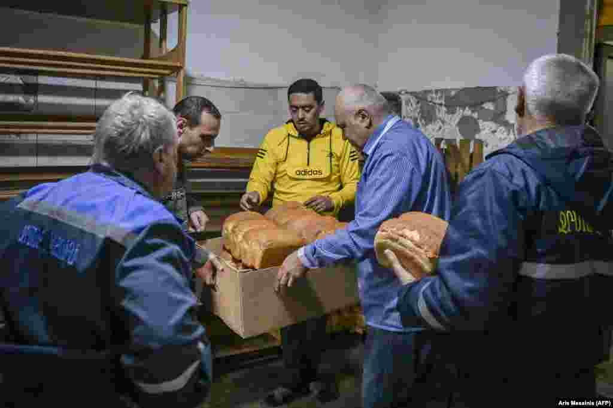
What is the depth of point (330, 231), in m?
2.422
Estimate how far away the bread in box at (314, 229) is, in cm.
249.8
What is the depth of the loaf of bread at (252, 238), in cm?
244.1
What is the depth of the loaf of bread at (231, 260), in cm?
246.4
